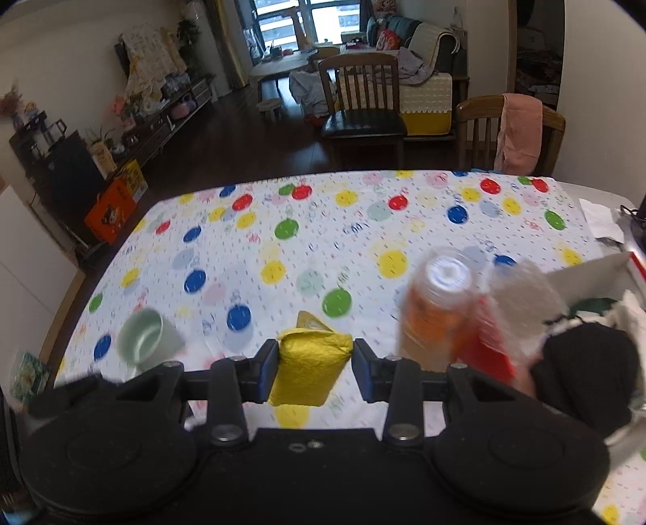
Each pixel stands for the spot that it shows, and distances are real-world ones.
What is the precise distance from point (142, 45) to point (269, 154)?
7.570 feet

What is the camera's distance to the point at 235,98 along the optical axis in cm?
359.7

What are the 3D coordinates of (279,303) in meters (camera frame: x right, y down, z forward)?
(-0.054, 0.039, 0.413)

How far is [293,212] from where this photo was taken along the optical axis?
20.98 inches

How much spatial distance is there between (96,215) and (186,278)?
196.5cm

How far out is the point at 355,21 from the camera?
3.139m

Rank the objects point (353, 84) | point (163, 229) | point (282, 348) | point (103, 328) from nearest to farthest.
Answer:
point (282, 348) → point (103, 328) → point (163, 229) → point (353, 84)

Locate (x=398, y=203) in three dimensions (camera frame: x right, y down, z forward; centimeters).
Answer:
(13.7, -12.4, 50.0)

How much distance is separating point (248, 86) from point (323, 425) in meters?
4.738

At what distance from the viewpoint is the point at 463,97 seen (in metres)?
1.482

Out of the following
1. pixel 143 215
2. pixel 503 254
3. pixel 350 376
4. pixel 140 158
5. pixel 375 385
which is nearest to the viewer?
pixel 375 385

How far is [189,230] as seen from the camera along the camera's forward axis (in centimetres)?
56.3

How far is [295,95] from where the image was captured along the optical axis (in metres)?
2.158

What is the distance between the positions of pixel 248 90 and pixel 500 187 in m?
4.262

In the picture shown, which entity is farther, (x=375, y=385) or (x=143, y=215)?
(x=143, y=215)

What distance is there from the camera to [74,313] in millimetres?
1536

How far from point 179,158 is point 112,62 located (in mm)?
1492

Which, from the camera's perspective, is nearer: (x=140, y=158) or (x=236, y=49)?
(x=140, y=158)

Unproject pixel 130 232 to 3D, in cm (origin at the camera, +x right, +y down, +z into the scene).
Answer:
(-141.2, -32.1, 193.3)

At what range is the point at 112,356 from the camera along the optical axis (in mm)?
403

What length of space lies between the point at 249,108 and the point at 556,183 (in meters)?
3.464

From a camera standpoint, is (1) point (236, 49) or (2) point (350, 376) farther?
(1) point (236, 49)

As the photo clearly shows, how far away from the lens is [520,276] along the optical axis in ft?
0.820
